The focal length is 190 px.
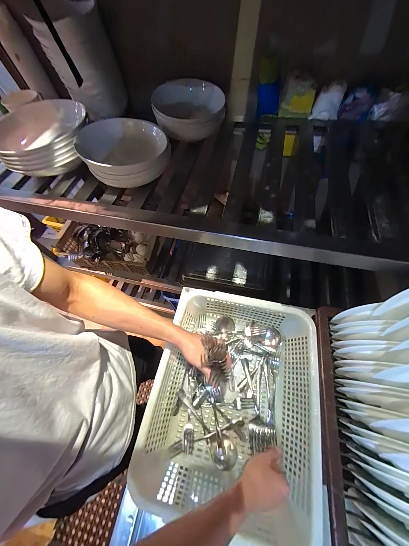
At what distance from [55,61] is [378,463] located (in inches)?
45.62

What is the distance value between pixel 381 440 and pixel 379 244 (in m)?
0.343

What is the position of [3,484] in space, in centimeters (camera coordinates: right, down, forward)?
(-20.4, 21.4, 19.3)

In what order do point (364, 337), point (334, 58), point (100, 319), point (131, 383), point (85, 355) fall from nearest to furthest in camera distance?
1. point (85, 355)
2. point (100, 319)
3. point (364, 337)
4. point (131, 383)
5. point (334, 58)

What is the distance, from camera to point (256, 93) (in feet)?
1.844

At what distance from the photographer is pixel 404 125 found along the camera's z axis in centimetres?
54.0

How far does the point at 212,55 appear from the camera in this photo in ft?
1.386

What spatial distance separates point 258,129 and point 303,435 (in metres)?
0.846

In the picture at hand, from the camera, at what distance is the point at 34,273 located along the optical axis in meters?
0.267

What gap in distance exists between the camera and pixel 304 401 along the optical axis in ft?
1.398

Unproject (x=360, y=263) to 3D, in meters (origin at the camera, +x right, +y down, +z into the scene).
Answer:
(0.314, -0.019, 0.383)

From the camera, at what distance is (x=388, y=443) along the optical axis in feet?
1.029

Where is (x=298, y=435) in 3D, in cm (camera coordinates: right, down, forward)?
(20.4, 35.1, 41.2)

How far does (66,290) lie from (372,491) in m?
0.621

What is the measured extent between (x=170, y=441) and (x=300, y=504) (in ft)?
0.924

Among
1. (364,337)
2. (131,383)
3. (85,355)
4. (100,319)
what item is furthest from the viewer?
(131,383)

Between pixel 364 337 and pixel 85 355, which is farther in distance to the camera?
pixel 364 337

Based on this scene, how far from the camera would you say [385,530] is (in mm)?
296

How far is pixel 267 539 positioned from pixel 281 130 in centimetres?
96.1

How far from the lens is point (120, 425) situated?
0.412 m

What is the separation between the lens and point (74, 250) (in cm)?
86.9

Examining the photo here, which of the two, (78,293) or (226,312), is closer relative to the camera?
(78,293)

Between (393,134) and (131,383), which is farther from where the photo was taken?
(393,134)
